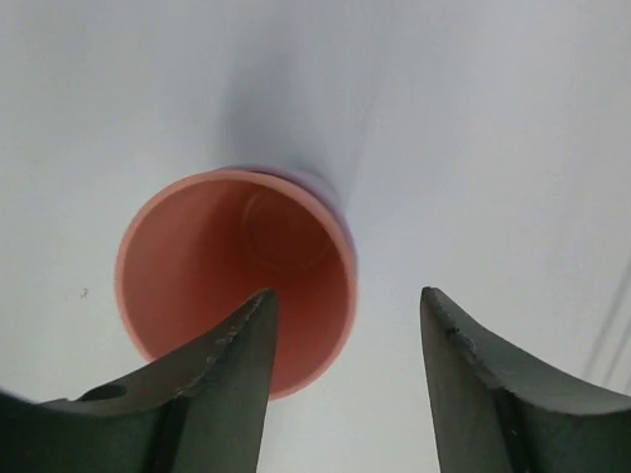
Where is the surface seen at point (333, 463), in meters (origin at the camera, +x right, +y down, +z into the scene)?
(0.014, 0.168, 0.362)

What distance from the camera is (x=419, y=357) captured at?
0.338 meters

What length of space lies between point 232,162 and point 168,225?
11.8 cm

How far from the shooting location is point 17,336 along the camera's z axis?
36.2cm

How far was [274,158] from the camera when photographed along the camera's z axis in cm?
31.7

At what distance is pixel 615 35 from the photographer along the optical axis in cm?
28.2

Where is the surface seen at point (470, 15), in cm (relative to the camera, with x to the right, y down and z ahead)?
(9.3, -13.2, 28.8)

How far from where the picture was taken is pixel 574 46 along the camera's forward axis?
0.286 metres

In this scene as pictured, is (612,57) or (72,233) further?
(72,233)

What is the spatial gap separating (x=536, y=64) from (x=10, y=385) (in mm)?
422

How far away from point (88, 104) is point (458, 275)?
262mm

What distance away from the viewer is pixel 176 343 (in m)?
0.205

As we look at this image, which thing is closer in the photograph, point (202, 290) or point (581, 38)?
point (202, 290)

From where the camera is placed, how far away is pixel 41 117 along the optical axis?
326 mm

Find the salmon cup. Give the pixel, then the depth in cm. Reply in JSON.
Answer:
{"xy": [230, 280], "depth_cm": 27.2}

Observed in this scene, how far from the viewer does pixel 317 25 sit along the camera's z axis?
29.8 cm

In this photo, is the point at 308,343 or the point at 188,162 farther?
the point at 188,162

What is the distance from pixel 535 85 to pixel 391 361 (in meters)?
0.204
